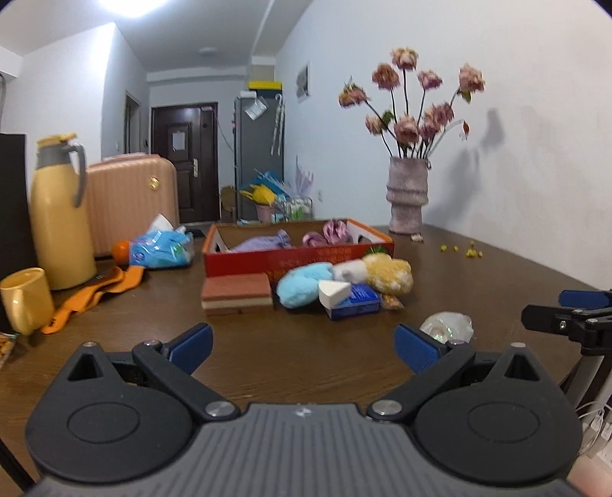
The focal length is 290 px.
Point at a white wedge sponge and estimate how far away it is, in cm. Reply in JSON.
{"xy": [334, 293], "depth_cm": 35.3}
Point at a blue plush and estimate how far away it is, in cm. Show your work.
Position in the image: (302, 285)
Edges: (277, 294), (333, 277)
Size in pixels = √((333 - 277)² + (294 - 277)²) = 59 px
Physical size ≈ 8.0 cm
Depth = focal length × physical size / size in pixels = 290 × 8.0 / 59 = 39.3 cm
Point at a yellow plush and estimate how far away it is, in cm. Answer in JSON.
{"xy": [388, 273], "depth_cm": 39.8}
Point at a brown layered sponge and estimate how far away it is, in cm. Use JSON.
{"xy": [237, 293], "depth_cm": 37.9}
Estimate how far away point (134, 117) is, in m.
3.249
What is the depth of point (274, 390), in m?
0.243
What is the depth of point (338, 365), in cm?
27.9
